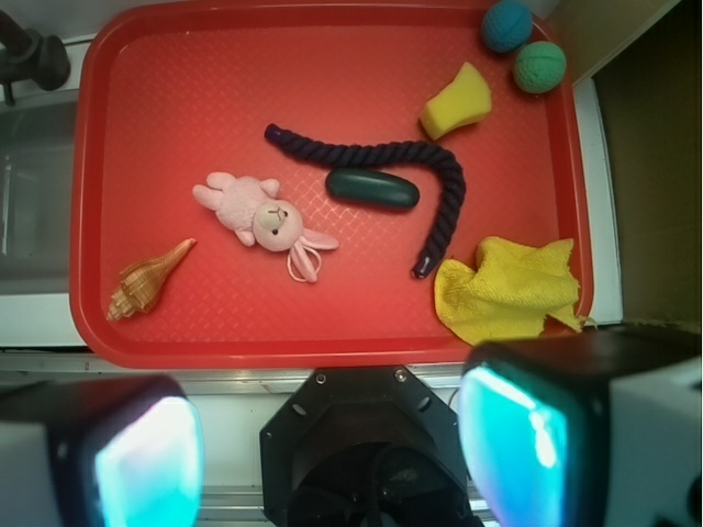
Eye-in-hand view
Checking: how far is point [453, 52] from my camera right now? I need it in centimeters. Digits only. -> 30.8
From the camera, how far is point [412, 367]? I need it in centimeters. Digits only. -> 28.9
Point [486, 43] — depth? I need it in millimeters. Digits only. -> 302
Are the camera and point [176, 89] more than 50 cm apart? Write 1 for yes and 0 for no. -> 0
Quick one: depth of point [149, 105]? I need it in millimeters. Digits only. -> 302
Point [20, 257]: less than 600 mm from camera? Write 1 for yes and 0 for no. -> 1
